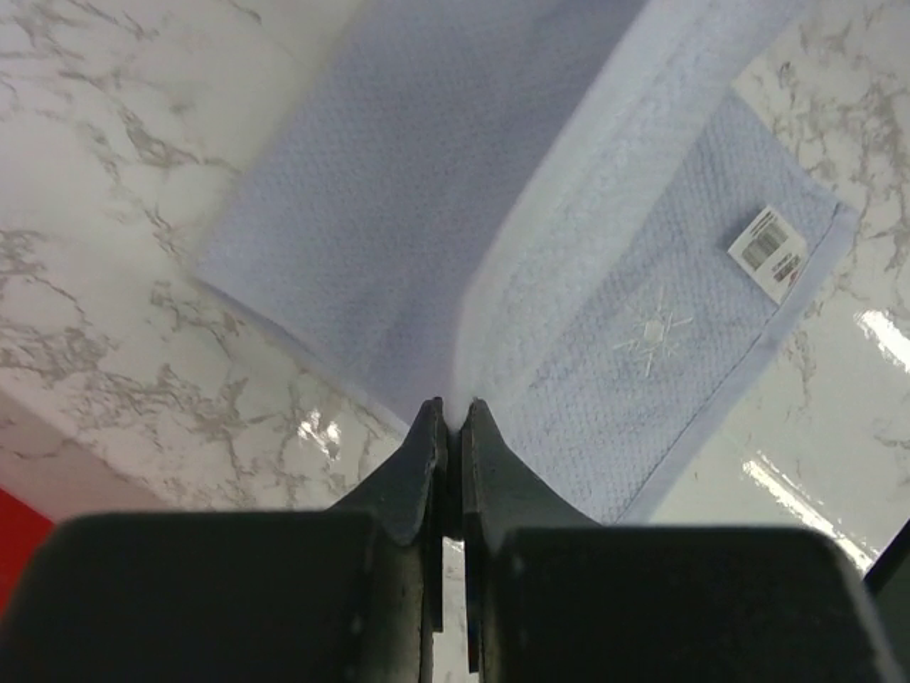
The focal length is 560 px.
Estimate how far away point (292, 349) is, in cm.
25.8
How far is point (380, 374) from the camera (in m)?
0.26
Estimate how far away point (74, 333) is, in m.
0.24
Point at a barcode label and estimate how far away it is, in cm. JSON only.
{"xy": [769, 249], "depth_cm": 29.0}
